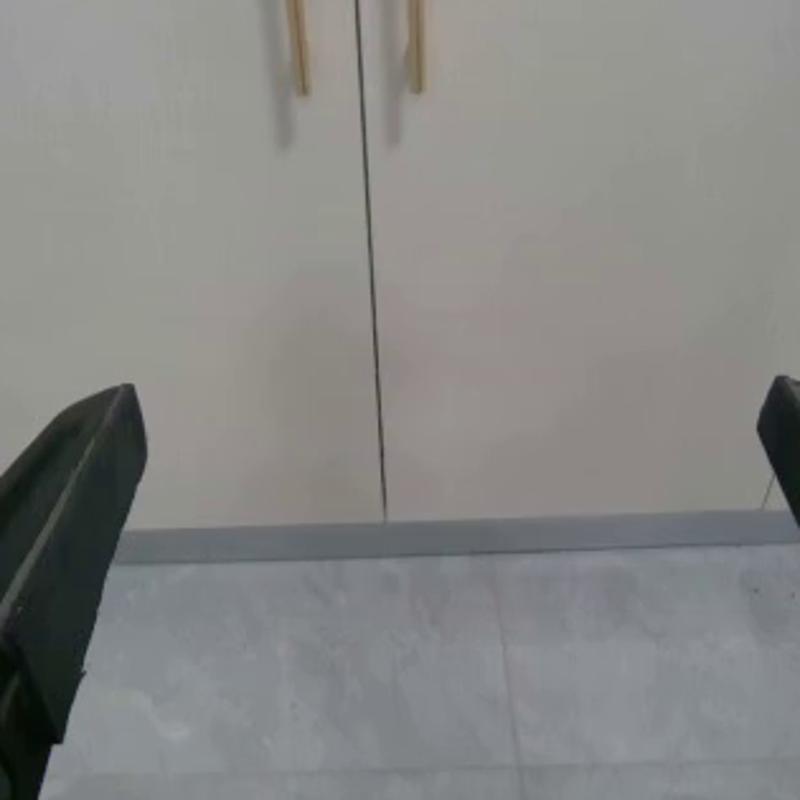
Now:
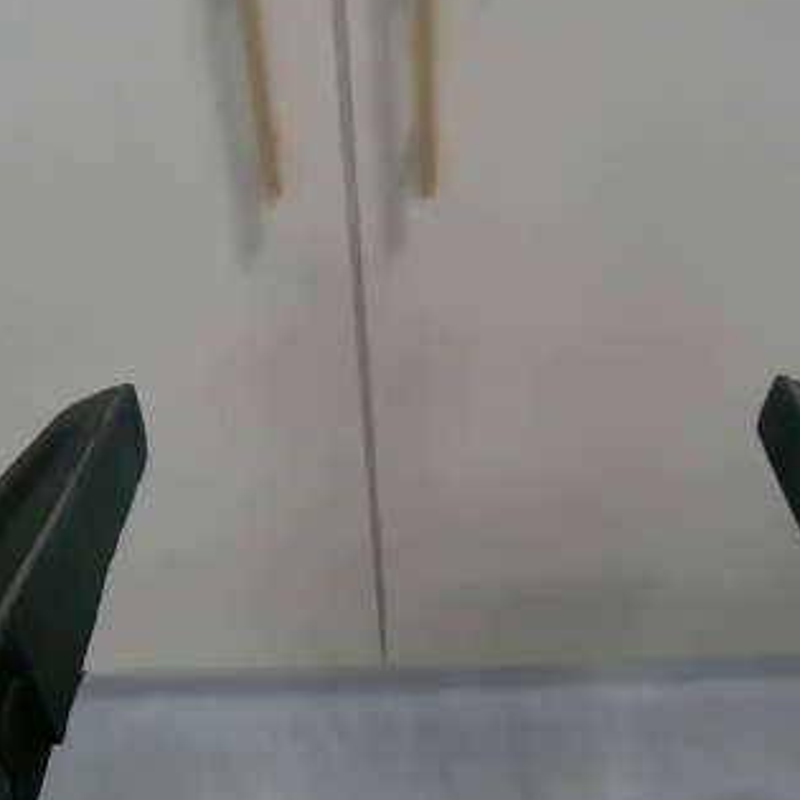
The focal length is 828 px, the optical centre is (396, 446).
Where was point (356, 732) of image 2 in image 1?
[359, 589]
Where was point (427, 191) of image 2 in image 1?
[419, 88]
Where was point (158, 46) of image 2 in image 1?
out of view
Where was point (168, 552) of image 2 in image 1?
[209, 405]
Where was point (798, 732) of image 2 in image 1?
[734, 588]
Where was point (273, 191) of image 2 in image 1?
[302, 92]
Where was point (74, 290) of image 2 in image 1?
[149, 169]
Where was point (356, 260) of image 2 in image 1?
[365, 146]
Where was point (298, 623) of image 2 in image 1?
[312, 476]
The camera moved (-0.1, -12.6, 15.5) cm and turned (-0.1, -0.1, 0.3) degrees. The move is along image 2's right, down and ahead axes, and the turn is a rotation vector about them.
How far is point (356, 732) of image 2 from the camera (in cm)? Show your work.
Same point in image 1: (359, 589)
Lens distortion: small
Corrected for the turn = (359, 589) rotated by (0.1, 0.1, -0.3) degrees = (361, 588)
Shift in y = 588 - 732 = -144 px
Pixels from centre = 588 - 446 = 142 px
Depth = (focal length * move down - pixels from centre * move ahead) / shift = (828 * (-12.6) - 142 * 15.5) / (-144) = (-10432.8 - 2201) / (-144) = -12633.8 / (-144) = 87.7 cm
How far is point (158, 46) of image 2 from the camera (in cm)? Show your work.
Same point in image 1: out of view, so can't triangulate
Depth by eye ~ 41.0 cm
